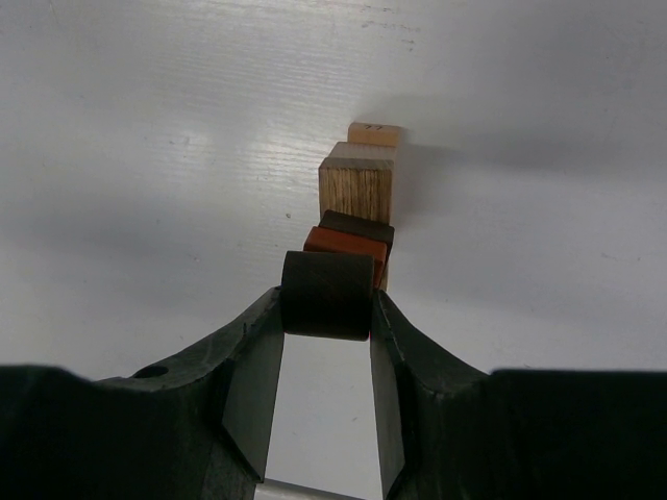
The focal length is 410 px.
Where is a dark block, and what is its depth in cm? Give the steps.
Pixel: (327, 283)
Opposite edges: (280, 291), (373, 298)
Size in the image = √((373 − 280)² + (298 − 291)²) = 93 px
Actual size ≈ 3.1 cm
Distance = focal length × actual size / size in the image = 410 × 3.1 / 93 = 13.7 cm
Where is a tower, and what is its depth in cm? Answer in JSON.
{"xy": [356, 188], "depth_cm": 16.5}
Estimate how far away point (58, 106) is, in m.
0.232
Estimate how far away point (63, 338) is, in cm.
33.1
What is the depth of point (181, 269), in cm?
27.6
